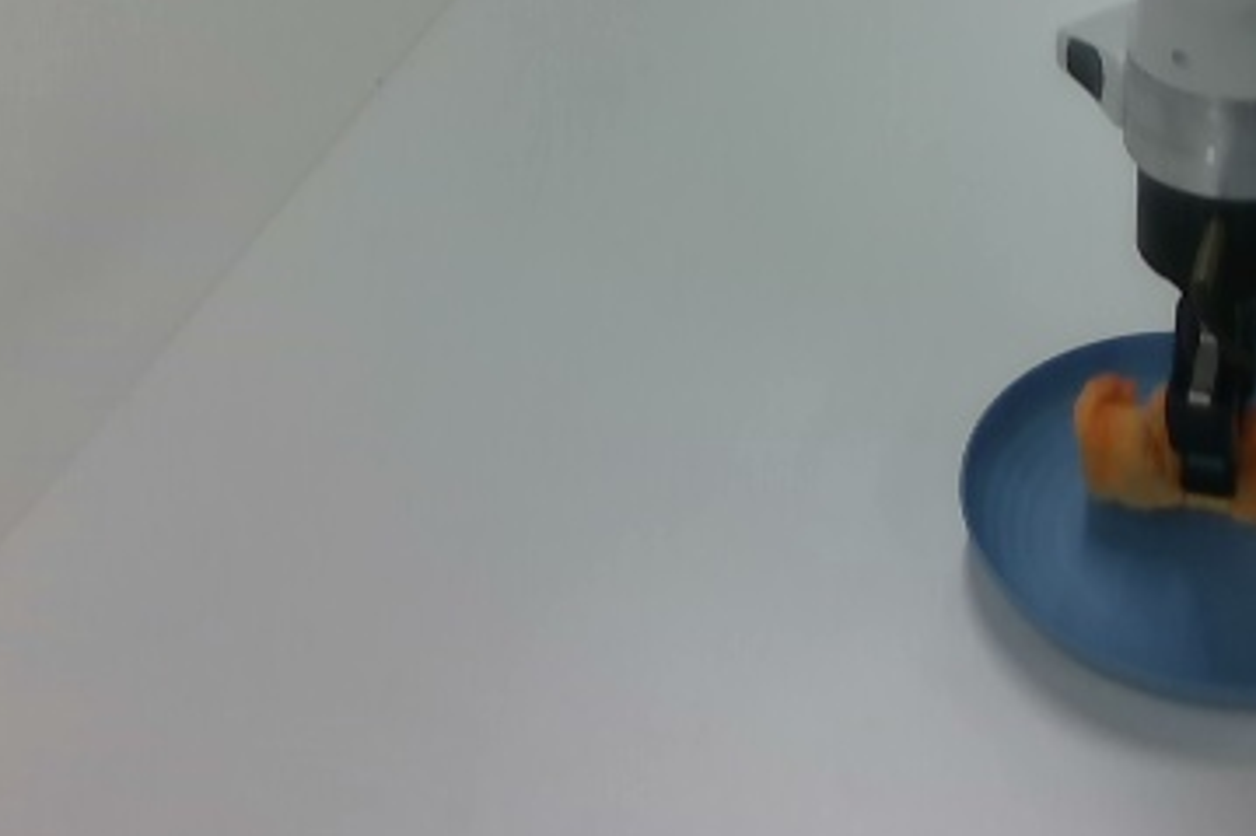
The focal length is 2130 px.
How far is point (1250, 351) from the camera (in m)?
0.887
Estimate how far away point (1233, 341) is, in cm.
86.5
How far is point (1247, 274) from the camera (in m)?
0.847
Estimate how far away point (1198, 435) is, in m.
0.876
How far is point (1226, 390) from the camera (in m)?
0.904
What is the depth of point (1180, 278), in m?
0.860
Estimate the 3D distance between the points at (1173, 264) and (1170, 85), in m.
0.089
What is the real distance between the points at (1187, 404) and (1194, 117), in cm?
12.7
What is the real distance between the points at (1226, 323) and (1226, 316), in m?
0.003
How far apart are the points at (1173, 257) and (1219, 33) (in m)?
0.112
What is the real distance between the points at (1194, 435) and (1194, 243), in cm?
8.6
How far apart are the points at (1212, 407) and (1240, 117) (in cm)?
12.9
